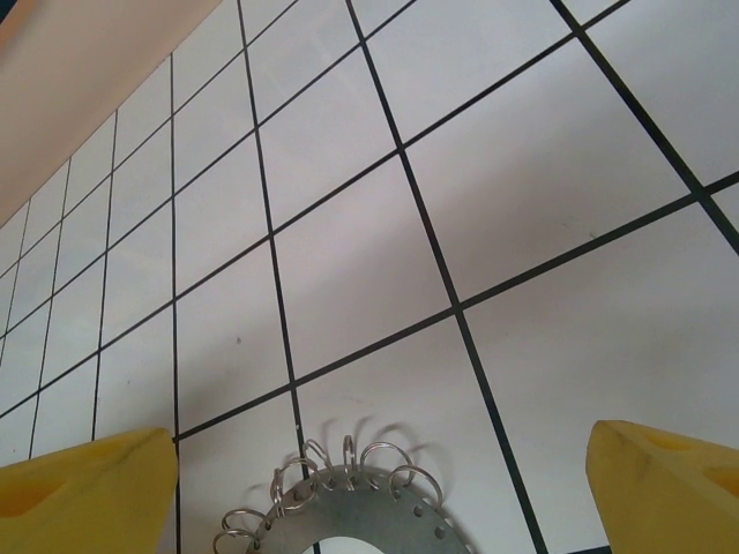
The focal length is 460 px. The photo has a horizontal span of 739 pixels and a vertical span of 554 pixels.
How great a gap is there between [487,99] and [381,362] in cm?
14.1

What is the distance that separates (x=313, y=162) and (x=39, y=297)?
0.38 meters

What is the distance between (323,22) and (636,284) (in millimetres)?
286

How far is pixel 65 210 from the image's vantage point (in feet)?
1.69

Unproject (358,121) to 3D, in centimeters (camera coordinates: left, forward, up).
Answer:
(0.6, 27.8, 9.8)

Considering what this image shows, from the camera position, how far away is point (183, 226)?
35.7 centimetres

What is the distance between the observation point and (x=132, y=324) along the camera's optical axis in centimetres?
35.6

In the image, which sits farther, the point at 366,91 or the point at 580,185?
the point at 366,91

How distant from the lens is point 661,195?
0.557ft

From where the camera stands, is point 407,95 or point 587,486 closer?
point 587,486

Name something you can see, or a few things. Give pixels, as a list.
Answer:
- keyring (359, 519)

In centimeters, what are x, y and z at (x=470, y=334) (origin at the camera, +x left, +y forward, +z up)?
(-4.4, 19.6, -2.2)

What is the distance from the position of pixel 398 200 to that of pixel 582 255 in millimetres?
98

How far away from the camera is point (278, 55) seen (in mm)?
354

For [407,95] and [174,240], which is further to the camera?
[174,240]

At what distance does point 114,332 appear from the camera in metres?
0.37

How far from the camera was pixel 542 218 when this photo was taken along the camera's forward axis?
0.635 feet

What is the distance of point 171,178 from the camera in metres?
0.39
